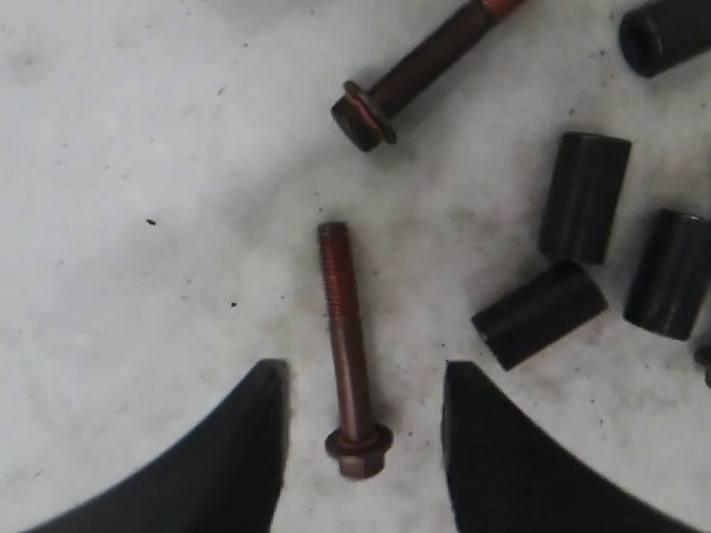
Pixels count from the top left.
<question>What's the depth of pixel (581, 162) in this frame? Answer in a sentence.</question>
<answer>Its depth is about 14.8 cm.</answer>
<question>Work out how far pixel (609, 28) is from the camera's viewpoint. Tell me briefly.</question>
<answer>Maybe 15.5 cm.</answer>
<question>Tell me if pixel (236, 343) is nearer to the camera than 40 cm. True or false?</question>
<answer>true</answer>
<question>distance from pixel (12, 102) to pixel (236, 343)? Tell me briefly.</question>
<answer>Close to 9.3 cm.</answer>
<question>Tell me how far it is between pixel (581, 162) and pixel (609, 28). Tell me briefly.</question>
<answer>Roughly 4.1 cm.</answer>
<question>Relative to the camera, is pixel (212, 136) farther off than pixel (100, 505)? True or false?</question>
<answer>true</answer>
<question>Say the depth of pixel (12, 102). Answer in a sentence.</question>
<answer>The depth is 15.6 cm.</answer>
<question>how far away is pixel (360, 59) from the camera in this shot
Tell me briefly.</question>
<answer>Close to 15.5 cm.</answer>
